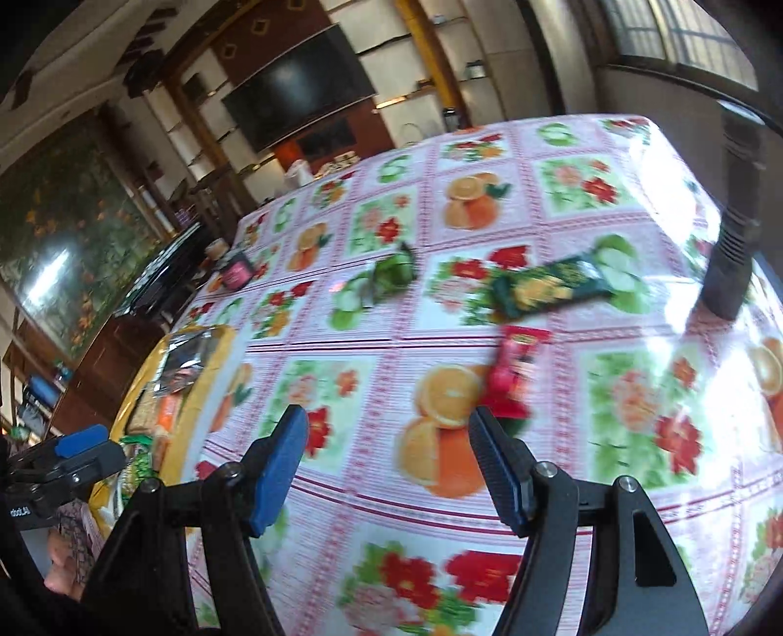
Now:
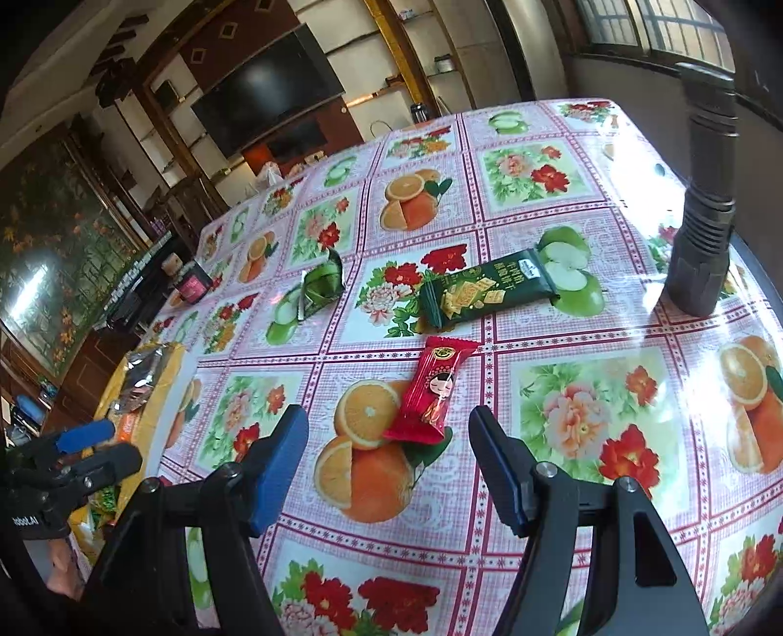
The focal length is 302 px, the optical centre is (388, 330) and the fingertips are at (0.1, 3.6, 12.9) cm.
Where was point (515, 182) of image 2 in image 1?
[568, 191]
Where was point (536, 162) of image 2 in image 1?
[586, 174]
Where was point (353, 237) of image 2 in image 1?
[416, 232]
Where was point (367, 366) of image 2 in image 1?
[445, 351]
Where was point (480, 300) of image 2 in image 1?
[550, 295]
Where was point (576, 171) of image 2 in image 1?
[622, 184]
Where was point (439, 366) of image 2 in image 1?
[521, 351]
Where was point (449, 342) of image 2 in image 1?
[525, 331]
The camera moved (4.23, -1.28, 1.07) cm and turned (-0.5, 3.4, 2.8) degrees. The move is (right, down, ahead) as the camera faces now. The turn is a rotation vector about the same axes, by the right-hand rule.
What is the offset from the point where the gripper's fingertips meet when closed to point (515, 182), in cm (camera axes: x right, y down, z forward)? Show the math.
In image 1: (568, 191)
Lens distortion: too large to triangulate
Depth ≈ 23.6 cm
Right of the camera ≈ 11.7 cm
Down from the camera ≈ -13.6 cm
Offset = (right, down, depth) − fingertips = (11.7, -13.6, 23.6) − (0.1, 3.6, 12.9) = (11.6, -17.2, 10.7) cm
Is that point where the fingertips would close? no
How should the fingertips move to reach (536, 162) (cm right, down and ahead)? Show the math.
In image 1: (586, 174)
Lens distortion: too large to triangulate
Depth ≈ 23.5 cm
Right of the camera ≈ 14.4 cm
Down from the camera ≈ -16.4 cm
Offset = (right, down, depth) − fingertips = (14.4, -16.4, 23.5) − (0.1, 3.6, 12.9) = (14.3, -20.0, 10.6) cm
Is that point where the fingertips would close? no
